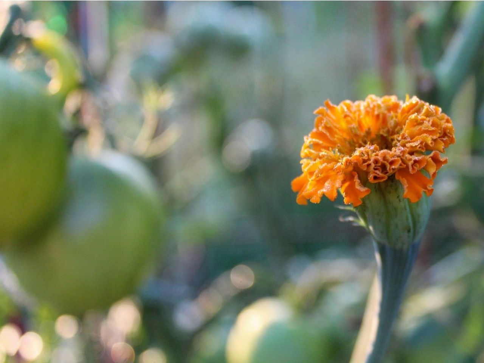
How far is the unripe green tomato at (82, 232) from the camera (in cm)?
39.4
